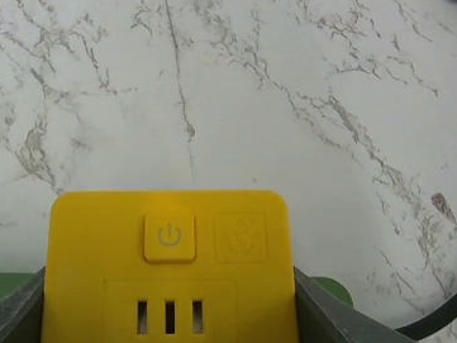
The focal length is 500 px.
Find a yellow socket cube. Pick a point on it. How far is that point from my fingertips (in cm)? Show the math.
Where the fingertips would meet: pixel (171, 275), depth ≈ 14.9 cm
Yellow socket cube: pixel (171, 270), depth ≈ 11.6 cm
Ahead = object depth − fingertip depth = 11.6 − 14.9 = -3.3 cm
Right of the fingertips ≈ 0.1 cm
Down from the fingertips ≈ -0.6 cm
Straight-line distance = √(ahead² + right² + down²) = √((-3.3)² + 0.1² + (-0.6)²) = 3.4 cm
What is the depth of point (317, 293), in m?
0.114
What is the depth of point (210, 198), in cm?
12.3
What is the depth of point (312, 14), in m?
0.264
